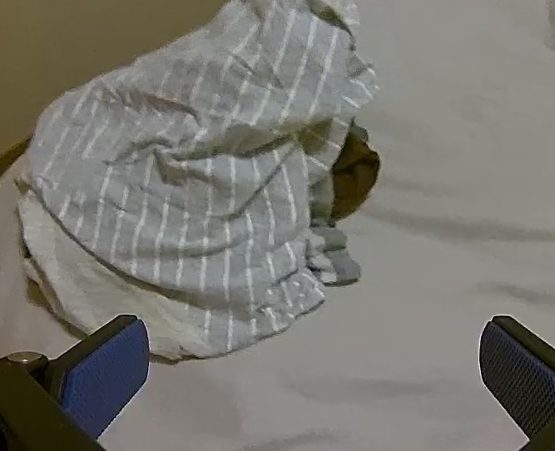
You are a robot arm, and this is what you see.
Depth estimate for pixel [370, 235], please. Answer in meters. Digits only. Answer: 0.528
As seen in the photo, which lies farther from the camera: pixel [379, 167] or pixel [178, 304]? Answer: pixel [379, 167]
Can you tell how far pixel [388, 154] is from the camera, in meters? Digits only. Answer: 0.578
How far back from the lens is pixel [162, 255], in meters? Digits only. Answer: 0.472
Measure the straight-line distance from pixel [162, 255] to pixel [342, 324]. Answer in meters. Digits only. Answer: 0.149
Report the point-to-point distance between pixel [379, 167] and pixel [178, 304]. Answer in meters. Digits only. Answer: 0.215
